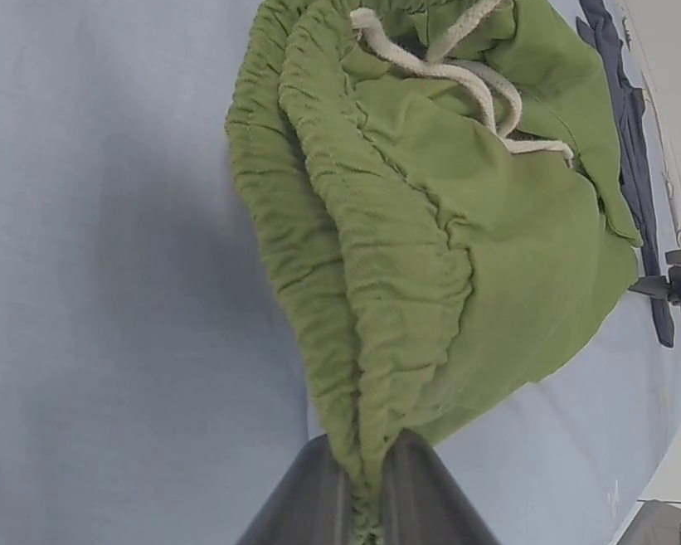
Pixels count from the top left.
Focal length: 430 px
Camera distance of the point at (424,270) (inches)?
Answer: 3.7 in
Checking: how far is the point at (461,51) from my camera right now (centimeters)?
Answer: 15.2 cm
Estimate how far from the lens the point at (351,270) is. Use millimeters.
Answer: 92 mm
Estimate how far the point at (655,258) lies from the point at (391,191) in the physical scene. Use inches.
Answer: 24.6 in
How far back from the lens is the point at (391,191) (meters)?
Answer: 0.100 m
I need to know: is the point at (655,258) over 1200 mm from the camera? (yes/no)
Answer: No
